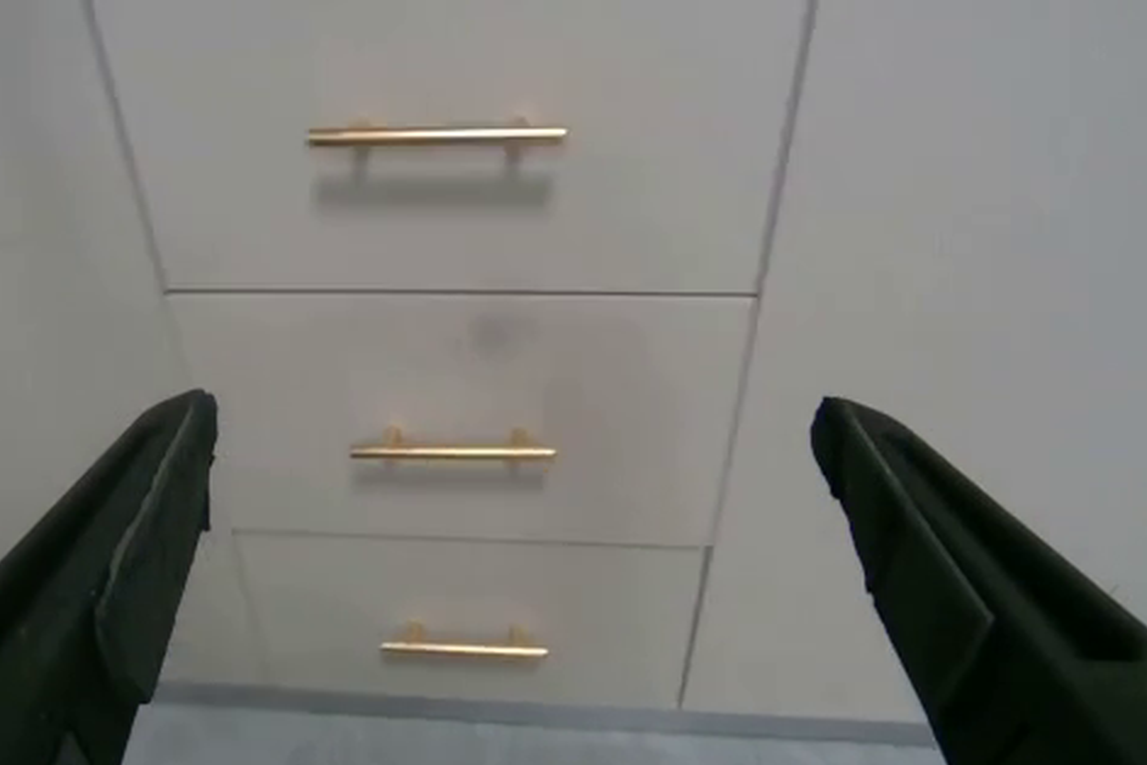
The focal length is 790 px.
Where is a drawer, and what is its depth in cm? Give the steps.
Position in the image: (624, 210)
Edges: (132, 146), (778, 146)
Span in pixels = 778 − 132 = 646 px
True span ≈ 40.3 cm
Distance from the camera = focal length × true span / span in pixels = 790 × 40.3 / 646 = 49.3 cm
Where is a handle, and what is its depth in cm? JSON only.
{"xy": [522, 451], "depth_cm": 61.6}
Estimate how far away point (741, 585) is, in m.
0.706
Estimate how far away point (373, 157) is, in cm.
49.9
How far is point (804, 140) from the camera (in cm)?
47.4
